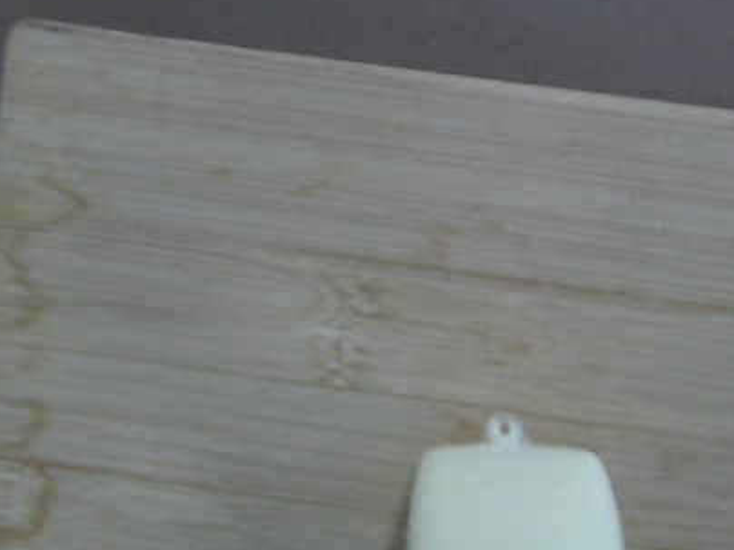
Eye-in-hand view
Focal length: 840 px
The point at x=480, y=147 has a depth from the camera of 6 in.
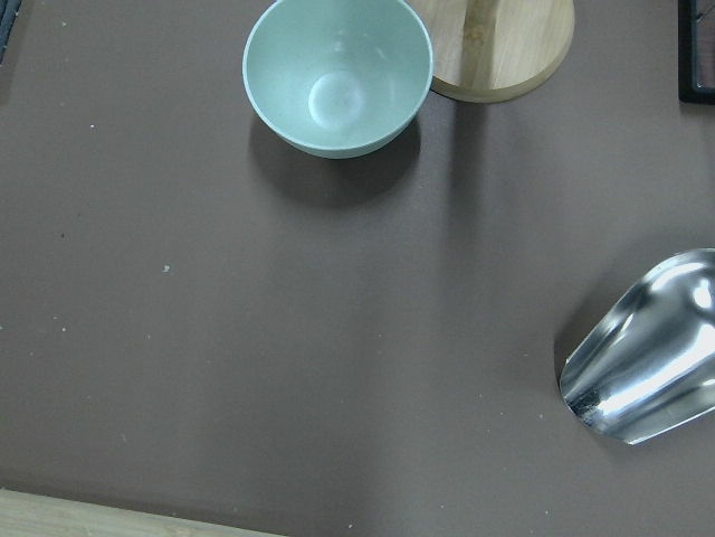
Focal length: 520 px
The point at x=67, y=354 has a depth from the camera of 15 in.
